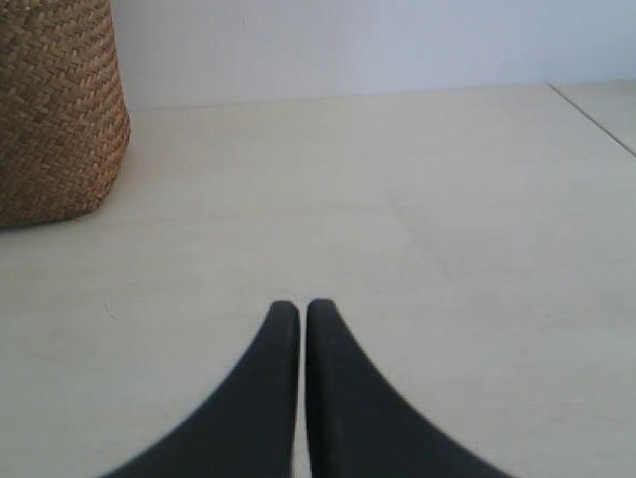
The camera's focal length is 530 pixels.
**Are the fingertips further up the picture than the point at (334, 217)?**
No.

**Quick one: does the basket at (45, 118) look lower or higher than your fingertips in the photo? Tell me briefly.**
In the photo, the basket at (45, 118) appears higher than the fingertips.

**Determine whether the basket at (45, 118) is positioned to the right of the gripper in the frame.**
No.

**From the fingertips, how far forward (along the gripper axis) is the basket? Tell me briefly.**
Approximately 31.8 cm.

